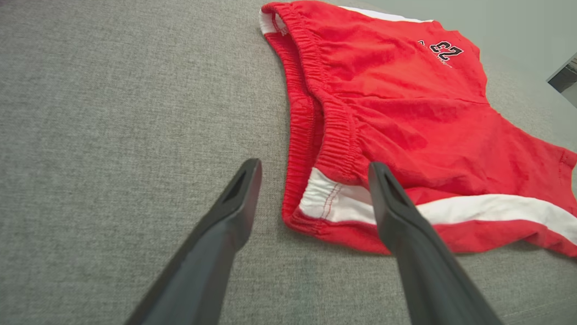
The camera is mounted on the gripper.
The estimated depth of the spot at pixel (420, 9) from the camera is 74cm.
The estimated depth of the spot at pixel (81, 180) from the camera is 13cm.
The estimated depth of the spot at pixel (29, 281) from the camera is 11cm.
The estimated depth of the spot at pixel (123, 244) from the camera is 12cm.
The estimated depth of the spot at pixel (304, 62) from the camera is 20cm.
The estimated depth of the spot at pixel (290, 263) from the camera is 14cm.
